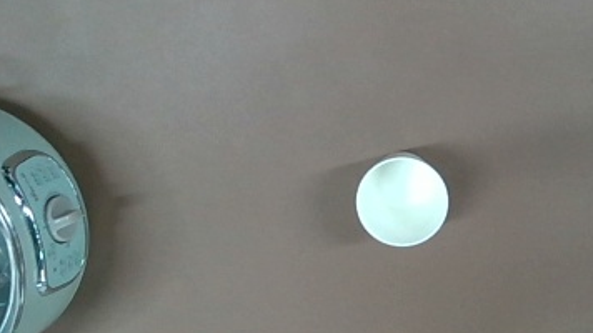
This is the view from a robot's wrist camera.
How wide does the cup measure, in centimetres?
7.5
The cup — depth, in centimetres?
54.5
